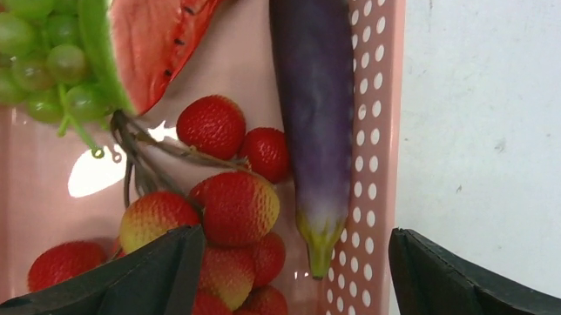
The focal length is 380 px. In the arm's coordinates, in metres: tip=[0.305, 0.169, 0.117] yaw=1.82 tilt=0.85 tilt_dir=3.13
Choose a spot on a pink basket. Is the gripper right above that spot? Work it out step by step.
Pink basket: at (29, 196)
Spot straight below the gripper: (270, 217)
Offset right in the image ≈ -0.129 m
Offset up in the image ≈ 0.007 m
Image right, in the arm's axes = (cos(yaw), sin(yaw)) = (cos(1.82), sin(1.82)) = (-0.247, 0.969)
Image up, in the arm's axes = (-sin(yaw), cos(yaw)) = (-0.969, -0.247)
Move = offset right × image right + offset up × image up = -0.129 × (-0.247, 0.969) + 0.007 × (-0.969, -0.247) = (0.025, -0.127) m
New position = tip + move = (0.305, 0.169) + (0.025, -0.127) = (0.330, 0.042) m
Length of the move = √(0.025² + (-0.127)²) = 0.129 m
Lined up (within 0.02 m)? 0.129 ≥ 0.02, so no
